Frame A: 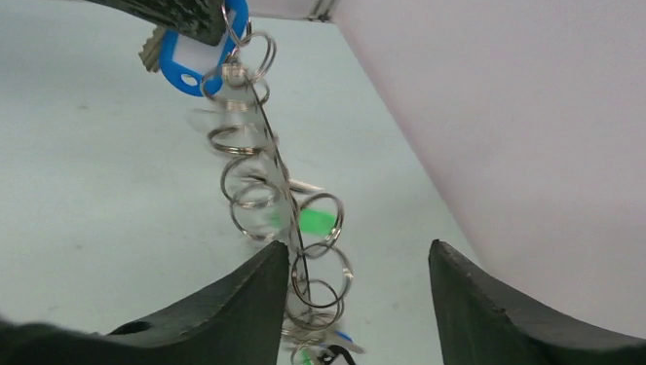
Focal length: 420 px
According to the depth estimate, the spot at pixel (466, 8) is 60.8 cm from the camera.
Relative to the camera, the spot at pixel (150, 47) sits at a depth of 14.5 cm.
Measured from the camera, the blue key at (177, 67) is 14.9 cm away.
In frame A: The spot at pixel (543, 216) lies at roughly 56.1 cm from the camera.
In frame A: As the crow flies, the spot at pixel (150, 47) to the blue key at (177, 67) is 1.0 cm.
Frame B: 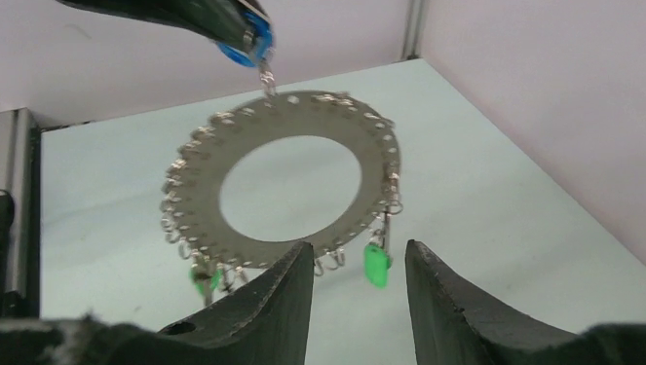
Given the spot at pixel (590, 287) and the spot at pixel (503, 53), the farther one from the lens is the spot at pixel (503, 53).
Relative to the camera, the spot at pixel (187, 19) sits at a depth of 18.1 cm.
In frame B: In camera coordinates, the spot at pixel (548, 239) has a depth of 54.9 cm.
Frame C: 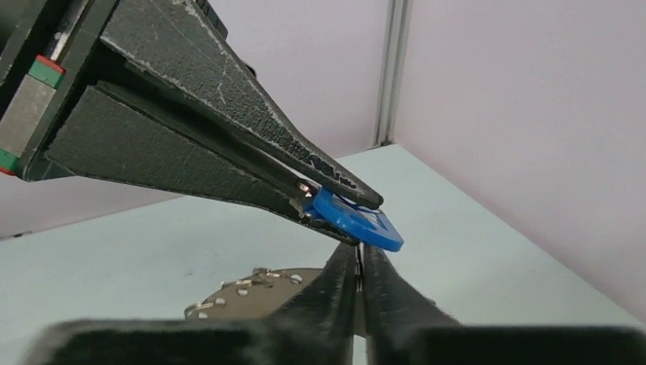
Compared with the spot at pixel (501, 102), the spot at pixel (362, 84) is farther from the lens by 20.9 cm.
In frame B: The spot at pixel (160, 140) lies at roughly 68.7 cm from the camera.
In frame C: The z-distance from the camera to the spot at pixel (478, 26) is 64.0 cm.
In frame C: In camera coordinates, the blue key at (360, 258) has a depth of 12.2 cm.
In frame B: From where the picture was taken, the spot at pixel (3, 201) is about 57.3 cm away.
